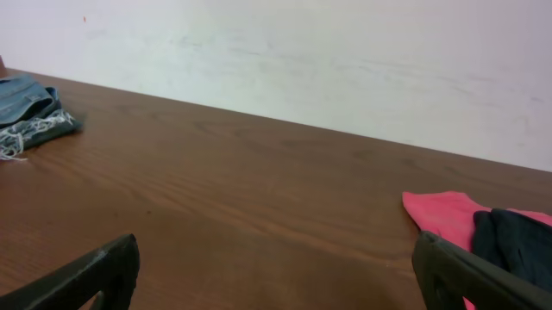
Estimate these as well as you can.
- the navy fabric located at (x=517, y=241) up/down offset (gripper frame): down: 5 in
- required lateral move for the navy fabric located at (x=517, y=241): right
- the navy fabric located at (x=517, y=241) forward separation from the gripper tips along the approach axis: 6 in
